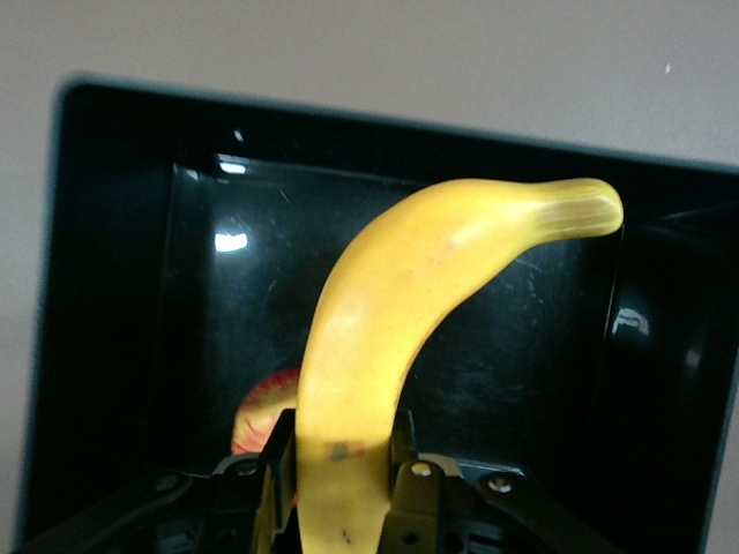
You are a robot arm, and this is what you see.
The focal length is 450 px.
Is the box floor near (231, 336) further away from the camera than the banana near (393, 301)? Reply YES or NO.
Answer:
YES
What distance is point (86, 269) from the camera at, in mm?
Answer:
224 millimeters or so.
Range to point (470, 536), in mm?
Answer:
Roughly 106 millimeters.
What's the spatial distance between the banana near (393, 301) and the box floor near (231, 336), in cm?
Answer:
About 19.3 centimeters apart.
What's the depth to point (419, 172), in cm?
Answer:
Maybe 26.6 centimeters.
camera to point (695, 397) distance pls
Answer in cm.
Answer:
It's about 22.9 centimeters away.
